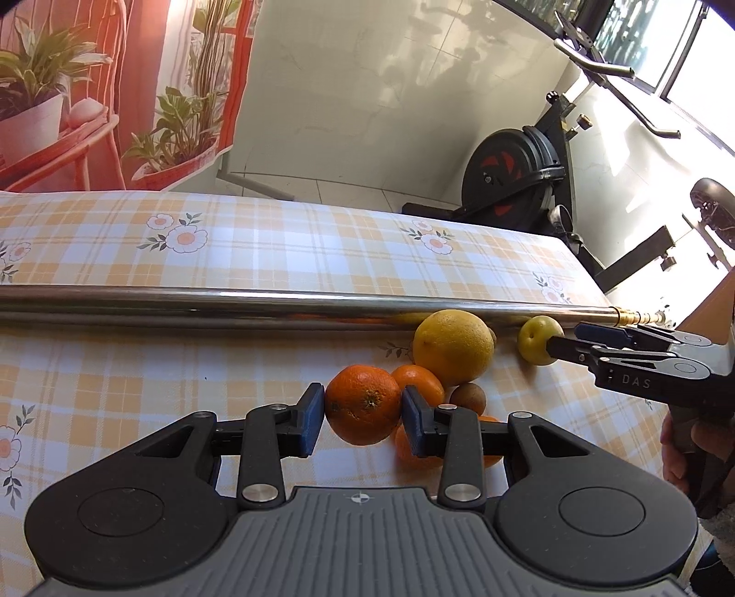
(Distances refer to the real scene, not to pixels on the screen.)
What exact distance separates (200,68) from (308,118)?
544 mm

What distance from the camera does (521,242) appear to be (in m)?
0.477

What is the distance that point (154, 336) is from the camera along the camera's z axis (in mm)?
203

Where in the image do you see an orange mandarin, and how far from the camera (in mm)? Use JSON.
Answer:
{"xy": [364, 404], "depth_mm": 131}

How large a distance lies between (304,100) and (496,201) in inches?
30.96

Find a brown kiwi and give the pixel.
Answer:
(467,398)

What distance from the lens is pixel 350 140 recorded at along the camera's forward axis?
4.049 ft

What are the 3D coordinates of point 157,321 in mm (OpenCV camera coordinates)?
(-134, 7, 198)

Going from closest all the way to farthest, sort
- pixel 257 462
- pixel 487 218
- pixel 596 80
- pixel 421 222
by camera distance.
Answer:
1. pixel 257 462
2. pixel 421 222
3. pixel 596 80
4. pixel 487 218

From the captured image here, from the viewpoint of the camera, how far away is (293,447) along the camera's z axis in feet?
0.317

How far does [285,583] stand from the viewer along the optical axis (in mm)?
38

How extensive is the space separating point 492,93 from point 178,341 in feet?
4.922

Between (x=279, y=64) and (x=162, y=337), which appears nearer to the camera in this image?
(x=162, y=337)

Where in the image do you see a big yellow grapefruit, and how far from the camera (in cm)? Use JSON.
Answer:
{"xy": [454, 352], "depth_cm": 22.3}

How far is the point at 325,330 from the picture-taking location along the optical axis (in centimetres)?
24.6

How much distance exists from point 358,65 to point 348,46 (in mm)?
86

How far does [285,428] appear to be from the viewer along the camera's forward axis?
9.9 cm

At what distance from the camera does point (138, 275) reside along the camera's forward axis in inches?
9.05

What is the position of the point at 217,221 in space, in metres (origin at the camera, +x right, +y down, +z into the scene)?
(-0.137, -0.085, 0.300)

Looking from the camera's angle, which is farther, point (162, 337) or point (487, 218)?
point (487, 218)
